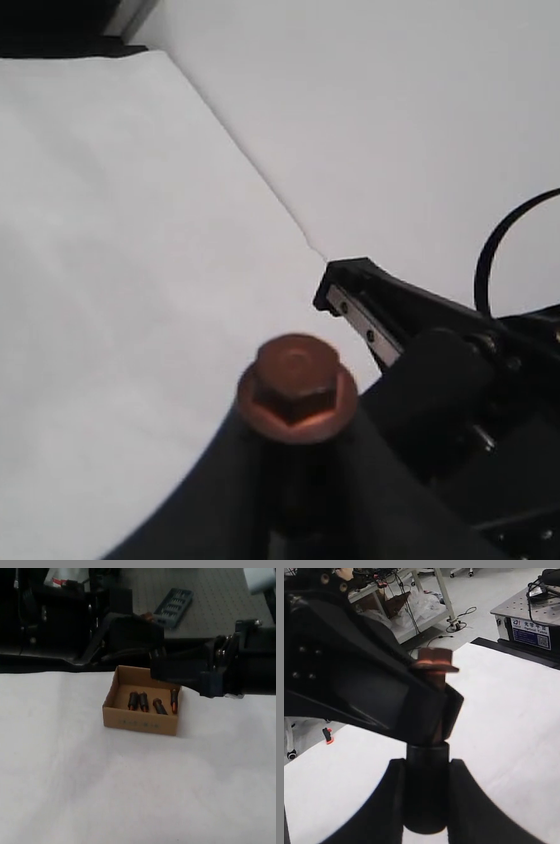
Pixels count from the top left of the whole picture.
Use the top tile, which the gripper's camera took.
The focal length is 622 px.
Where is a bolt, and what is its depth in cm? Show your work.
Position in the image: (297, 387)
Edges: (270, 438), (330, 346)
Size in the image = √((330 - 270)² + (438 - 346)²) = 110 px
Real size ≈ 1.7 cm
Depth = focal length · real size / size in the image = 622 · 1.7 / 110 = 9.6 cm
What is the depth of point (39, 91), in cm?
55.9
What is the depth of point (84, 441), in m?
0.419
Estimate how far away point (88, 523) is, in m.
0.393
